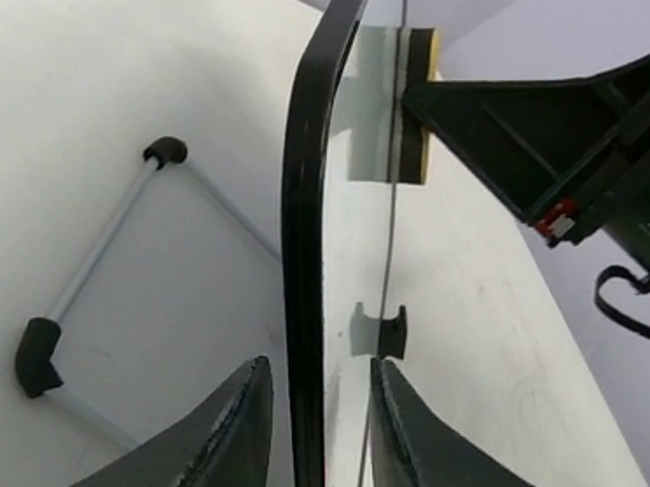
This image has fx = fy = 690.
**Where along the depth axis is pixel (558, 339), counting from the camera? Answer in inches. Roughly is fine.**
31

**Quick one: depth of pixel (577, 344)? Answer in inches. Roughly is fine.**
33

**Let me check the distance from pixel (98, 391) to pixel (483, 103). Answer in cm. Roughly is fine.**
20

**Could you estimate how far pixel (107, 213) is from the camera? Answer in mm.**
275

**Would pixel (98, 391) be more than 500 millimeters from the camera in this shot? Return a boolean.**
false

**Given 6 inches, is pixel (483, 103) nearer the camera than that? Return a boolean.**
false

